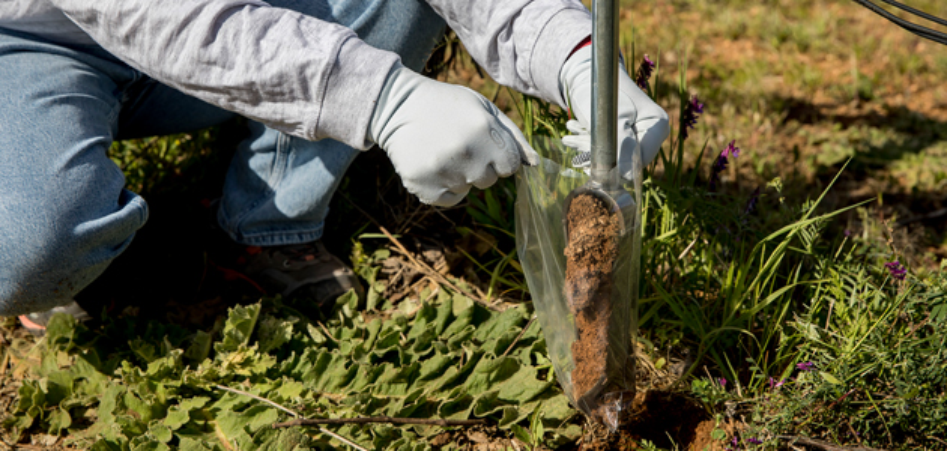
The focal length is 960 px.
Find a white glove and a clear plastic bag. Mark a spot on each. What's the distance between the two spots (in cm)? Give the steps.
White glove: at (445, 137), depth ~ 77.3 cm
Clear plastic bag: at (585, 292), depth ~ 79.3 cm
Gap across the image ~ 17.1 cm
Depth gap = 79.3 - 77.3 = 2.0 cm
Distance = sqrt(gap across the image**2 + depth gap**2) = sqrt(17.1**2 + 2.0**2) = 17.2 cm
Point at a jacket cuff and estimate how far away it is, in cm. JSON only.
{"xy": [353, 92], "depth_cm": 78.2}
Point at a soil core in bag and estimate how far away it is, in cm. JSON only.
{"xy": [591, 292], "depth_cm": 79.3}
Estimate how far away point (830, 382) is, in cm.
81.7
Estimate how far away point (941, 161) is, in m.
1.304
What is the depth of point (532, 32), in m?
0.897
